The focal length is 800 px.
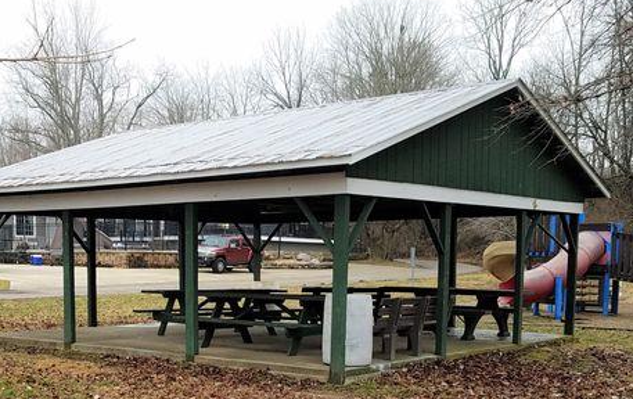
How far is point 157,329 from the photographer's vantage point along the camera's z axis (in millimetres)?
14231

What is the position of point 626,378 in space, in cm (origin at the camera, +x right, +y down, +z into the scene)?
(383, 222, 1004)

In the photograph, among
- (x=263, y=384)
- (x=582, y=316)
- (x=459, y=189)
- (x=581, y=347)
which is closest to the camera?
(x=263, y=384)

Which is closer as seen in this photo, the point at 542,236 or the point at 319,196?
the point at 319,196

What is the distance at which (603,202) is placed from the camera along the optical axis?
1405 inches

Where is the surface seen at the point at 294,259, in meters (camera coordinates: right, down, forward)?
(-1.13, 3.05, 40.40)

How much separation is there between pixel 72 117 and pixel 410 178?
42.6 metres

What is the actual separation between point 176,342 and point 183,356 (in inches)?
56.8

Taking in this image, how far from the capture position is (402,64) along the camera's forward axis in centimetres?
4428

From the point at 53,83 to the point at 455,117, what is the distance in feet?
136

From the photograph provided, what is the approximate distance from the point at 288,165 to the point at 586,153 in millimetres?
26649

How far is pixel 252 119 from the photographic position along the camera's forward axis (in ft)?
44.4

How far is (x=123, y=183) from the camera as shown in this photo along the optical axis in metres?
10.7

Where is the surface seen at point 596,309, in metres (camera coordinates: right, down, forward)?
(6.88, 2.71, 19.97)

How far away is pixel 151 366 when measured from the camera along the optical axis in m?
10.3

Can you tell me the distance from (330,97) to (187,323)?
3837 cm

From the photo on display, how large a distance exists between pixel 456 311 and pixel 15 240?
41084 millimetres

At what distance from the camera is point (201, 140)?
12316 millimetres

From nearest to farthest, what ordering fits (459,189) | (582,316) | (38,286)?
1. (459,189)
2. (582,316)
3. (38,286)

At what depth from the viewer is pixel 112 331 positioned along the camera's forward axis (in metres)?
13.7

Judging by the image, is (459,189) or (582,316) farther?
(582,316)

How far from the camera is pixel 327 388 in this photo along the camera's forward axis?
8.72m

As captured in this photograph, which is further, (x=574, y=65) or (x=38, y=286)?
(x=574, y=65)
